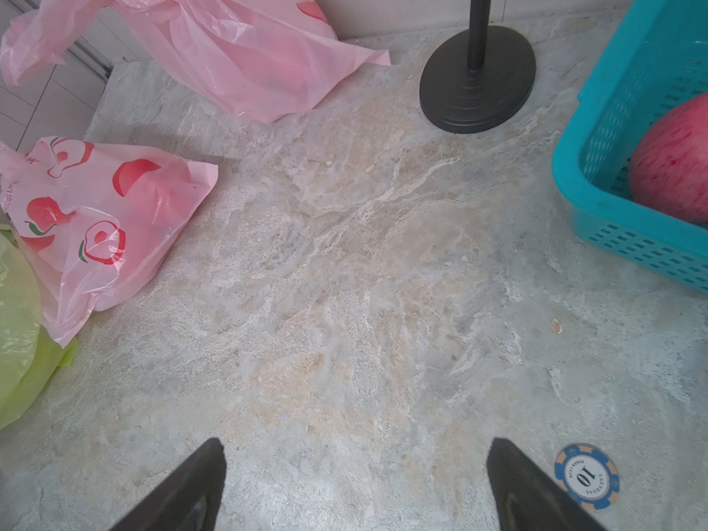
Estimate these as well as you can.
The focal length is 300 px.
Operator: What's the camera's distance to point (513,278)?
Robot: Point (513,278) appears at a camera distance of 27.1 centimetres.
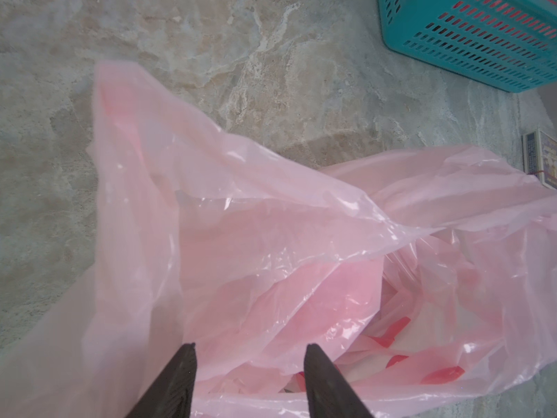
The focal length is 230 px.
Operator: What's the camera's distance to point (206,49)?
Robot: Point (206,49) appears at a camera distance of 21.5 centimetres.
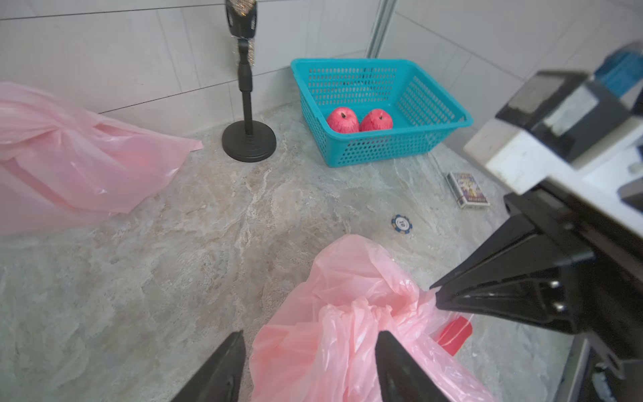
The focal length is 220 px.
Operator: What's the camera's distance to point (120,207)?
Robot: Point (120,207) appears at a camera distance of 33.2 centimetres.
